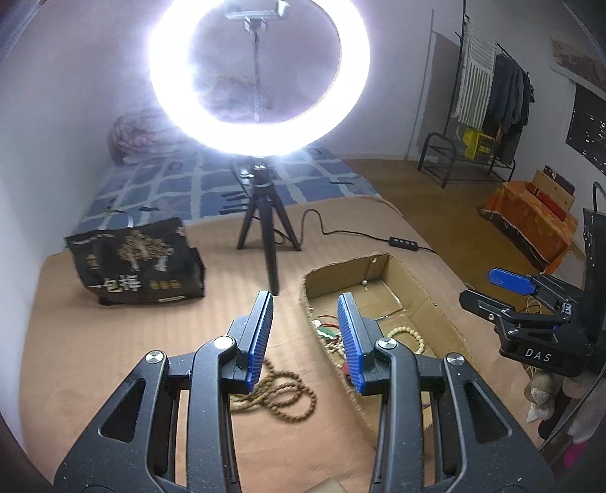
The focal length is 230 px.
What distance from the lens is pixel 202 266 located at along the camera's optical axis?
1.253 feet

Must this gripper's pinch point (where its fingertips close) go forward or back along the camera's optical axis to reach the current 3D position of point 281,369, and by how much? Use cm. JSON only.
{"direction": "forward", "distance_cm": 14.7}

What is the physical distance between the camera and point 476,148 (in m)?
1.53

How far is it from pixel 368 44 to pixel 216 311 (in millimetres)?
431

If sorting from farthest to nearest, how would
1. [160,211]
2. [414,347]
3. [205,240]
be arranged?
[160,211] > [205,240] > [414,347]

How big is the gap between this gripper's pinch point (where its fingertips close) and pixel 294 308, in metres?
0.24

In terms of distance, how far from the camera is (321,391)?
10.09 inches

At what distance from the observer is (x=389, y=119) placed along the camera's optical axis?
1.67 metres

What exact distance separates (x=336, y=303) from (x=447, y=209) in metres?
1.35

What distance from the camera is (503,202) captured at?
3.706 ft

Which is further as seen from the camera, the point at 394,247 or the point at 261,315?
the point at 394,247

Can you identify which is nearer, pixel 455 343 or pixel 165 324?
pixel 455 343

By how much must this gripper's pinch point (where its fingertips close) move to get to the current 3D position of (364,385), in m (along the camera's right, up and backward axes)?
(0.020, -0.014, 0.065)

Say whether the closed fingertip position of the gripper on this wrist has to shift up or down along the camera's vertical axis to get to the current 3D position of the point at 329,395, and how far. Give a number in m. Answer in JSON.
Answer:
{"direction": "down", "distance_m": 0.167}

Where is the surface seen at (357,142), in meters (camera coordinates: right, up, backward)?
(0.431, 0.778, -1.734)

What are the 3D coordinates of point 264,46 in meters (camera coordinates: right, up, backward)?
(-0.046, 0.225, -0.200)

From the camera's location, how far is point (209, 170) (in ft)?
2.49

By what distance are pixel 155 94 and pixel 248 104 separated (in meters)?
0.12

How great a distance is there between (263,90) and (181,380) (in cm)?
28.8

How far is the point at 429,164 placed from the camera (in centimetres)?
193.4

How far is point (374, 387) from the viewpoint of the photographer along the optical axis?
0.213 feet

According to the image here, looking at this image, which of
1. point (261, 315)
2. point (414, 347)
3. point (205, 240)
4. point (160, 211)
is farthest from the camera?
point (160, 211)

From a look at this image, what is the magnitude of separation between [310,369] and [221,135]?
32.6cm

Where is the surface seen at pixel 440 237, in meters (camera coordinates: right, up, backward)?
(0.736, 0.011, -1.102)

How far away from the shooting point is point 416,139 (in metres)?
1.86

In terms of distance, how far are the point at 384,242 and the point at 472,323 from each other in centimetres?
26.3

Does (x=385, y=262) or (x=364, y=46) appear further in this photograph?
(x=385, y=262)
